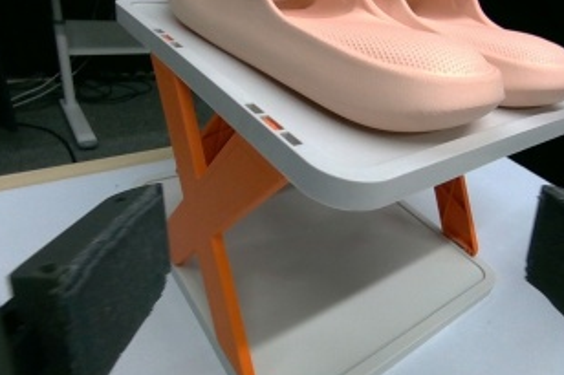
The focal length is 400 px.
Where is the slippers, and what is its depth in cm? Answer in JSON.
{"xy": [337, 55], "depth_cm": 16.6}
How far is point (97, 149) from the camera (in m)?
1.566
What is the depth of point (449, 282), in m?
0.334
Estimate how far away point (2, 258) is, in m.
0.284
